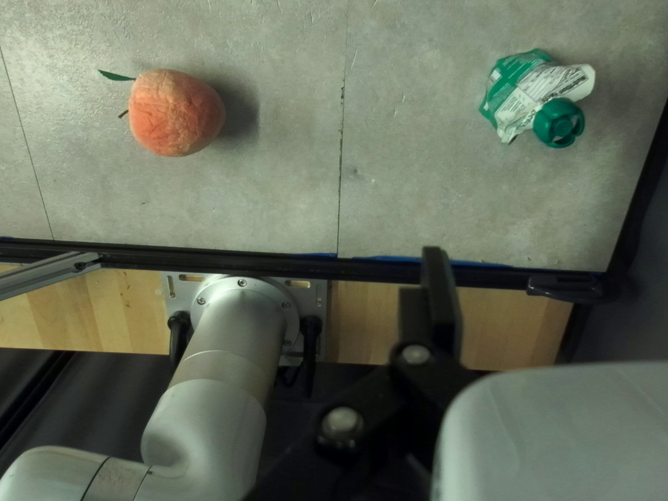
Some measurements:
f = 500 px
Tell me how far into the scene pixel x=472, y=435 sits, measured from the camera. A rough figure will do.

7 centimeters

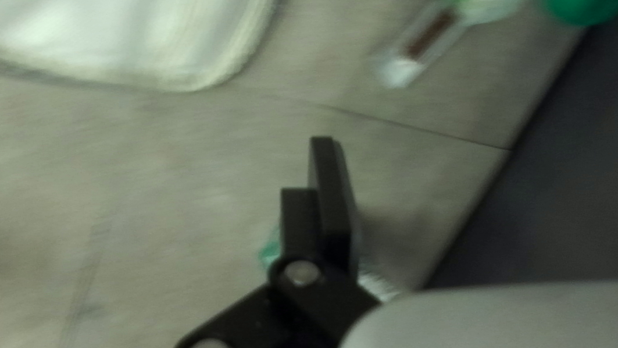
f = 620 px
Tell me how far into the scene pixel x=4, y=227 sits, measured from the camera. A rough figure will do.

39 centimeters

